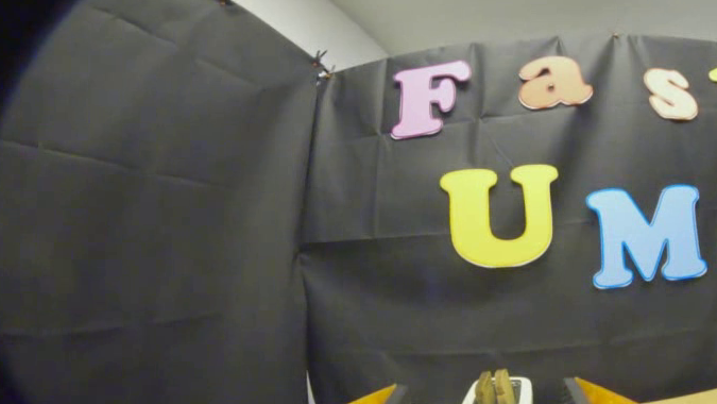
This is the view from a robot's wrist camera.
The spot at pixel (597, 280) nearer to the lens than the spot at pixel (582, 397)?
nope
Which object, the spot at pixel (506, 223) or the spot at pixel (538, 343), has more distance to the camera?
the spot at pixel (506, 223)
What's the camera depth reading for the spot at pixel (663, 398)?
about 502 millimeters
How far off is the spot at pixel (514, 280) from whoever took this picture?
about 863 millimeters
